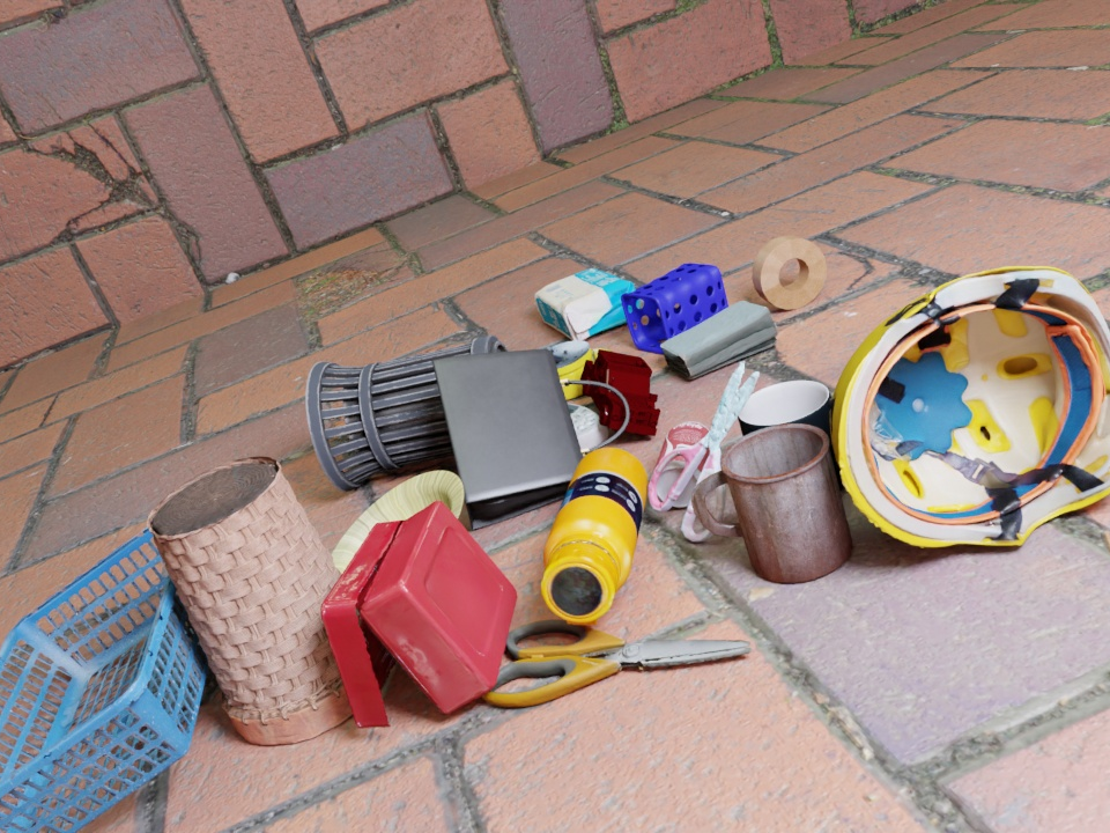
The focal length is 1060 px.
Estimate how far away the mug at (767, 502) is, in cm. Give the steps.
Edges: (692, 503), (843, 503)
Physical size across the view ≈ 12.7 cm
Size in pixels = 843 − 692 = 151 px
Distance = focal length × physical size / size in pixels = 1060 × 12.7 / 151 = 89.2 cm
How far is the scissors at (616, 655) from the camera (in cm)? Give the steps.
Edges: (485, 700), (742, 641)
Physical size across the view ≈ 20.9 cm
Size in pixels = √((742 − 485)² + (700 − 641)²) = 264 px
Distance = focal length × physical size / size in pixels = 1060 × 20.9 / 264 = 83.9 cm
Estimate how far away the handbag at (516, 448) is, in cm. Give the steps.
Edges: (492, 352), (531, 508)
Physical size across the view ≈ 17.4 cm
Size in pixels = √((531 − 492)² + (508 − 352)²) = 161 px
Distance = focal length × physical size / size in pixels = 1060 × 17.4 / 161 = 114.6 cm
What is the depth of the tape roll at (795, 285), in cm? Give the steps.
Edges: (751, 273), (826, 273)
Physical size across the view ≈ 9.8 cm
Size in pixels = 826 − 751 = 75 px
Distance = focal length × physical size / size in pixels = 1060 × 9.8 / 75 = 138.5 cm
